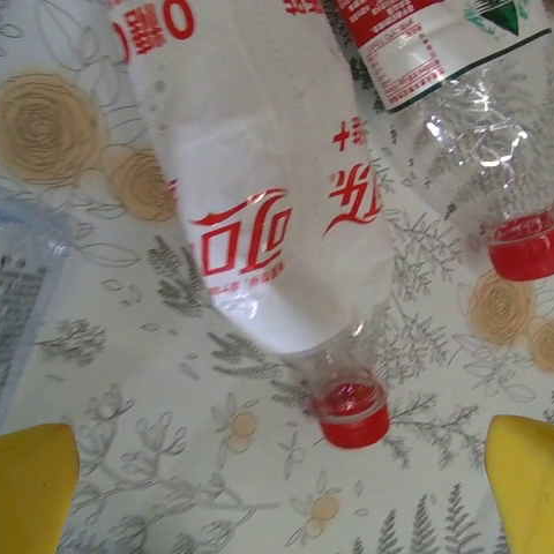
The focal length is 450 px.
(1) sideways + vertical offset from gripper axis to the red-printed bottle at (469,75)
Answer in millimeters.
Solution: Right 67 millimeters; up 67 millimeters.
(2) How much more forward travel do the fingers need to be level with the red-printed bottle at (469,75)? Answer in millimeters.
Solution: About 101 millimeters.
